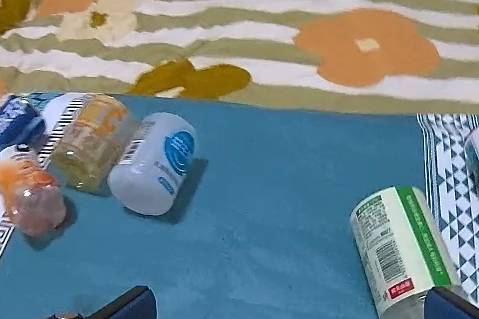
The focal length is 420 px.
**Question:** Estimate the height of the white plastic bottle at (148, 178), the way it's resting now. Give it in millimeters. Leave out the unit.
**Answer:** 60

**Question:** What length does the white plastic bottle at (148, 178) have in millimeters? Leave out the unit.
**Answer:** 90

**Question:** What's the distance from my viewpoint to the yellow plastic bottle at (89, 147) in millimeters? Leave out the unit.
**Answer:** 347

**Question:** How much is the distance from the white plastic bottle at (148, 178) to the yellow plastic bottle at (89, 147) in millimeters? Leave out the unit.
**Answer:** 79

